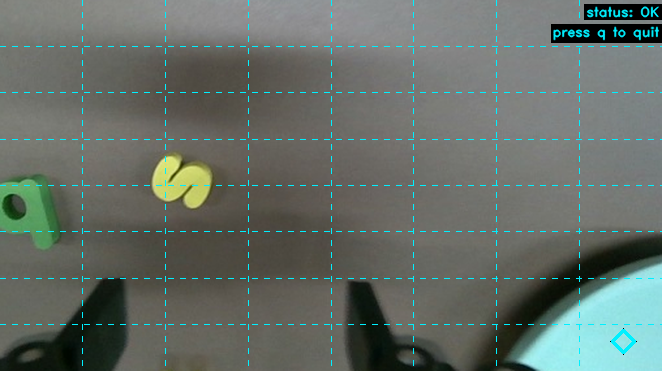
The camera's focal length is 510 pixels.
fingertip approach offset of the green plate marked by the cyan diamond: 0.06 m
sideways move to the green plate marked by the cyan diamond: 0.18 m to the right
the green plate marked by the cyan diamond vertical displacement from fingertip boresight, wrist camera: 0.05 m down
